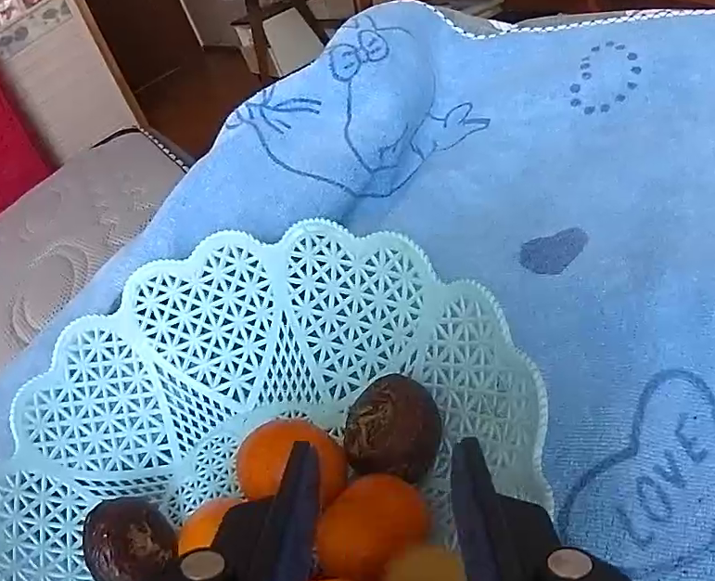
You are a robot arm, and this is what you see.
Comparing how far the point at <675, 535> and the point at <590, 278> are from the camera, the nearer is the point at <675, 535>.
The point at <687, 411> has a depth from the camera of 17.9 cm.
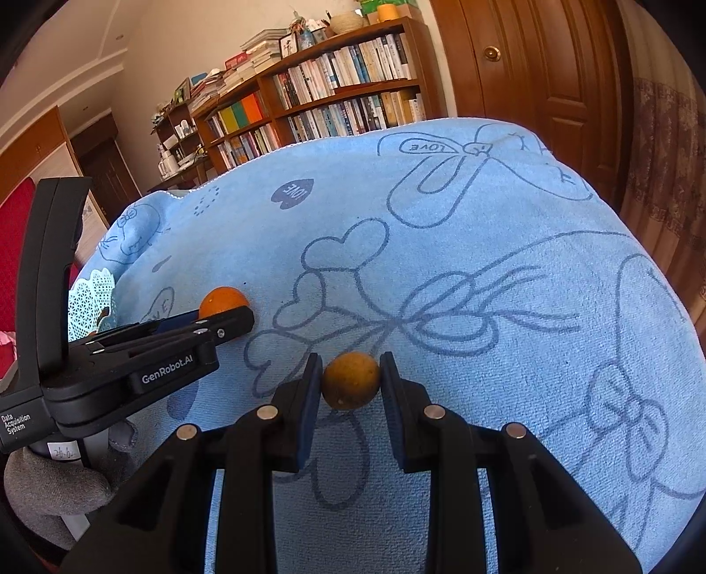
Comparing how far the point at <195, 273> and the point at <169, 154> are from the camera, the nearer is the point at <195, 273>.
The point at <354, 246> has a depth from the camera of 21.8 cm.
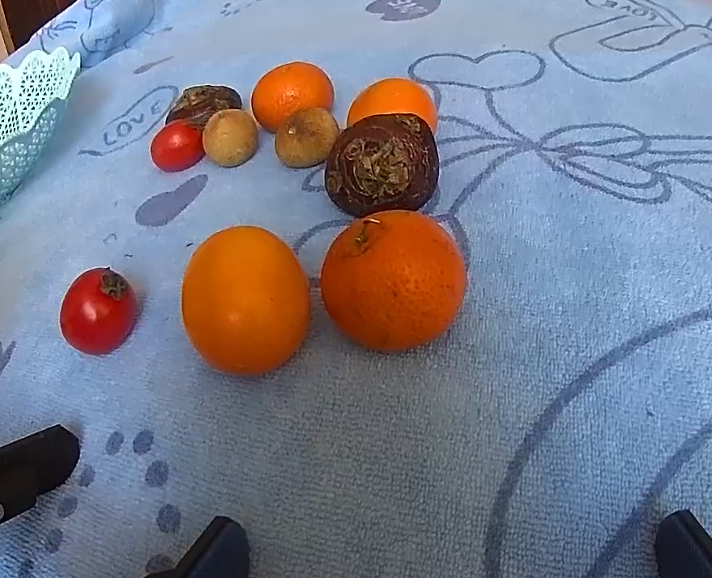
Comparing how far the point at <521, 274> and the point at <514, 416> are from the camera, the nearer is the point at <514, 416>.
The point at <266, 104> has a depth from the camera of 22.8 cm.
